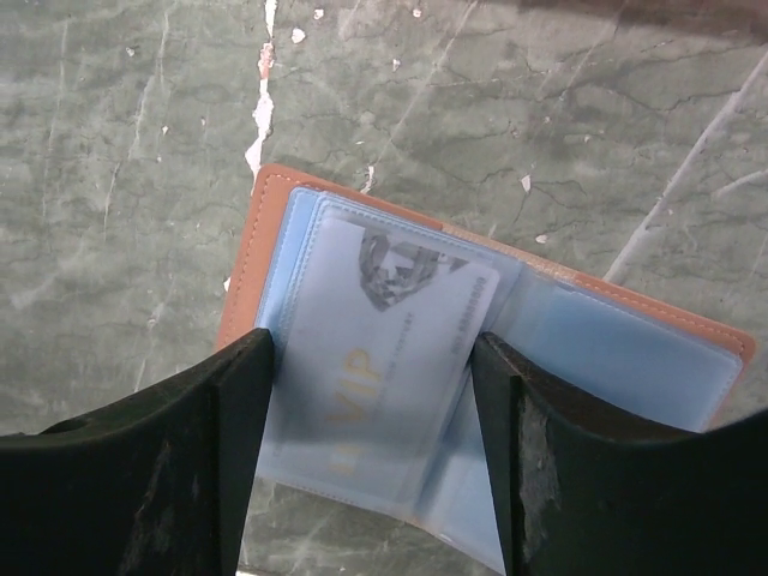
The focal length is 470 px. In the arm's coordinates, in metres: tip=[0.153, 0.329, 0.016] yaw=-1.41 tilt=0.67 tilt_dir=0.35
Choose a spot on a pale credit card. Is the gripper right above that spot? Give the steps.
Pale credit card: pixel (388, 315)
Spot straight below the gripper: (383, 337)
Offset right in the picture ≈ 0.004 m
Offset up in the picture ≈ 0.011 m
Picture right, in the arm's axes = (cos(yaw), sin(yaw)) = (cos(-1.41), sin(-1.41)) = (0.160, -0.987)
Picture up, in the arm's axes = (-sin(yaw), cos(yaw)) = (0.987, 0.160)
Move = offset right × picture right + offset up × picture up = 0.004 × (0.160, -0.987) + 0.011 × (0.987, 0.160) = (0.011, -0.002) m
Goal = tip + move = (0.153, 0.329) + (0.011, -0.002) = (0.164, 0.327) m
Distance to move = √(0.011² + (-0.002)²) = 0.011 m
Lined up (within 0.02 m)? 0.011 < 0.02, so yes
